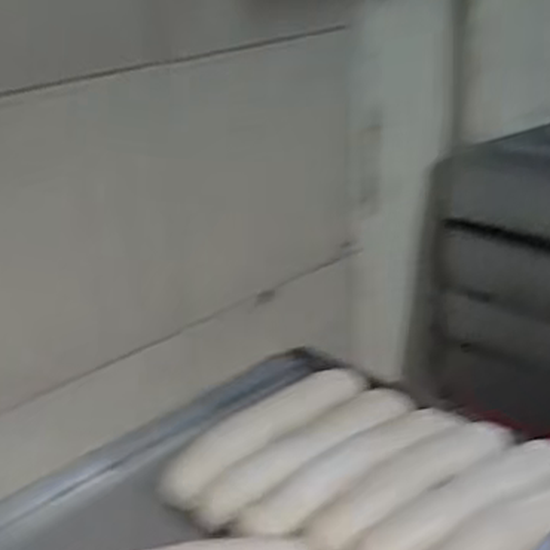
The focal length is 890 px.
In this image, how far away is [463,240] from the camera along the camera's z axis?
1.295 metres

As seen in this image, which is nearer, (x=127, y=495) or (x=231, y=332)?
(x=127, y=495)

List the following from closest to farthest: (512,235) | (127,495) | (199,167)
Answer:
(127,495) → (199,167) → (512,235)

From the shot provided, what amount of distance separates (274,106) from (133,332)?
1.054 feet

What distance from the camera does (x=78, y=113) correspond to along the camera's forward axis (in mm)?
919

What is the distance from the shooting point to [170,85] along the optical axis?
37.58 inches

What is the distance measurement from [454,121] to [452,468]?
26.30 inches

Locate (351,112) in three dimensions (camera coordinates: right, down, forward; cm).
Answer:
(10.3, -21.6, 119.8)

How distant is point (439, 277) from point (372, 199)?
0.159 metres

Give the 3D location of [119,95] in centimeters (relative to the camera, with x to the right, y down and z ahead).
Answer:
(-15.7, -18.1, 92.6)

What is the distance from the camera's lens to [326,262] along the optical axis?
3.967 ft

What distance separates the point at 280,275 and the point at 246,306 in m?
0.061

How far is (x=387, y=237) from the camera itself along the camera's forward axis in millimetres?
1293

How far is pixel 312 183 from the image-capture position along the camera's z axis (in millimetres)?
1183

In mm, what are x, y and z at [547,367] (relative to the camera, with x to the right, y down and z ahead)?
(394, 134, 1263)

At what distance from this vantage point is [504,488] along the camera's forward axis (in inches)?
34.09

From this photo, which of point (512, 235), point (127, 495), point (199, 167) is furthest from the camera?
point (512, 235)

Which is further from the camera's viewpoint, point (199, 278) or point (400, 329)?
point (400, 329)

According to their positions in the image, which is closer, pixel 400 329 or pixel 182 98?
pixel 182 98

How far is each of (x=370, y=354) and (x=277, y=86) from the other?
0.434 m

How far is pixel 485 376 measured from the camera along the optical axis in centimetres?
130.9

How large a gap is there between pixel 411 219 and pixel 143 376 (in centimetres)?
48.4

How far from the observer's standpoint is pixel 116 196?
105.5 cm
